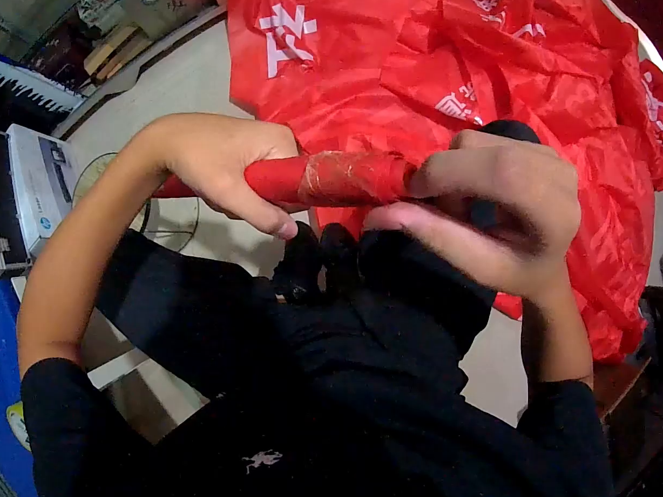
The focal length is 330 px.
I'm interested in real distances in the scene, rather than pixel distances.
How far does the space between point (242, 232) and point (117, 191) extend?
0.74m

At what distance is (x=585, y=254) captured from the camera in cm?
74.5

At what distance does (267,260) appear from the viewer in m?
1.02

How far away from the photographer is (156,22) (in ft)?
2.71

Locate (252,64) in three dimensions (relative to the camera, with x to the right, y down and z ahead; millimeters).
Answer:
(-270, -641, 1005)

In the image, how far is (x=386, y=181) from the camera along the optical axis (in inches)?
5.36

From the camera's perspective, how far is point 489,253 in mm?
145

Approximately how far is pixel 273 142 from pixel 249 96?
91.7 centimetres

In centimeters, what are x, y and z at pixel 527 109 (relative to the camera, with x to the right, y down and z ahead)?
(52.5, -36.0, 71.2)

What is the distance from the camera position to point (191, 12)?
88.5 cm

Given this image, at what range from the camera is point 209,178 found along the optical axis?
0.606 feet

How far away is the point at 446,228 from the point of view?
0.14 meters

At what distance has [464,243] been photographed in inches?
5.67

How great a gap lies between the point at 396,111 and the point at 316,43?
15.40 inches

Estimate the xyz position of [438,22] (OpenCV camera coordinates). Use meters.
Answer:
(0.341, -0.687, 0.808)
